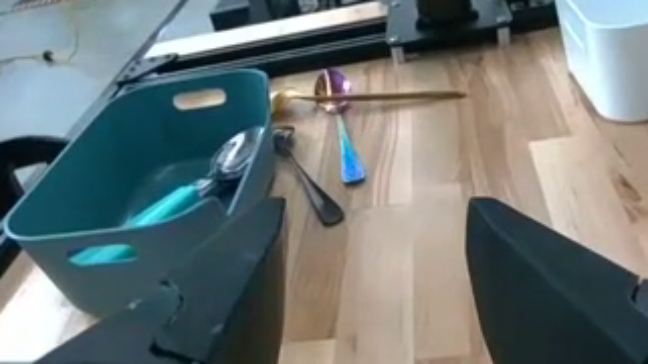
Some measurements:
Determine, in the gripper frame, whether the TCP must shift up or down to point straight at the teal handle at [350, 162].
down

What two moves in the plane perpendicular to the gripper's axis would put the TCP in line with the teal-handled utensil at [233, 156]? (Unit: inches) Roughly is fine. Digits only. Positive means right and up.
-3, -6

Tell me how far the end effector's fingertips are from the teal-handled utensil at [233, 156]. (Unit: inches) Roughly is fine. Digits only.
16

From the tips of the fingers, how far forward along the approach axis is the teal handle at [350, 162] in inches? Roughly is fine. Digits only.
15

